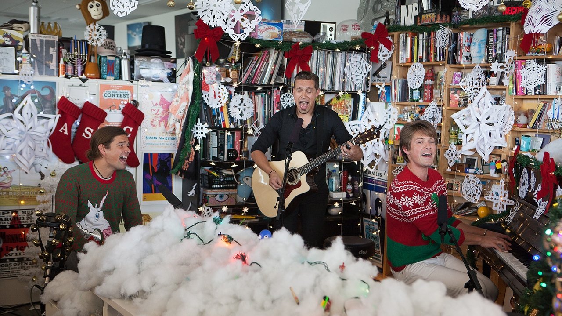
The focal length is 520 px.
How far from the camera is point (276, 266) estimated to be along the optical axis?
5.00ft

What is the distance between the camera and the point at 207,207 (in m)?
4.24

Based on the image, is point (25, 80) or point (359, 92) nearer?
point (25, 80)

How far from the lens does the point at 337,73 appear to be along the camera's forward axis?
4633mm

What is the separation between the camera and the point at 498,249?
253 centimetres

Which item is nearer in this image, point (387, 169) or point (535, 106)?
point (535, 106)

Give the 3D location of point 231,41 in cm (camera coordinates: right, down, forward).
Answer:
(-42, -99, 441)

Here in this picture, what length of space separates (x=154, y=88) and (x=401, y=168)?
2.18m

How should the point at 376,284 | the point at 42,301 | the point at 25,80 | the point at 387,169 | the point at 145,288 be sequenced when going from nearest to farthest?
the point at 376,284
the point at 145,288
the point at 42,301
the point at 25,80
the point at 387,169

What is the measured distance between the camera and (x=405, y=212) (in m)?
2.49

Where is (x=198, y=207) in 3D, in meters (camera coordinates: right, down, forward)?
(-0.69, 0.41, 4.31)

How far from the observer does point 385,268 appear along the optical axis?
178 inches

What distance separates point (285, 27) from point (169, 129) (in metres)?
1.33

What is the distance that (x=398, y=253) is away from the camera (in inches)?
99.8

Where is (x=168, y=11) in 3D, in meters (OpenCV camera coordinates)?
(-1.91, -2.50, 8.84)

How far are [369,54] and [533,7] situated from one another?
1503mm

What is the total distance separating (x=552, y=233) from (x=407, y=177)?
47.8 inches

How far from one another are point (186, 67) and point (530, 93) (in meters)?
2.61

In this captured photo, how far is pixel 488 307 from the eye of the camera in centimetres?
120

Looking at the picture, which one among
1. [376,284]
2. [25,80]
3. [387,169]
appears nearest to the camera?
[376,284]

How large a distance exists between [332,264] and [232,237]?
48cm

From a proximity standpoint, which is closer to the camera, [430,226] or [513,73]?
[430,226]

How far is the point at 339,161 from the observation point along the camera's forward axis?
473cm
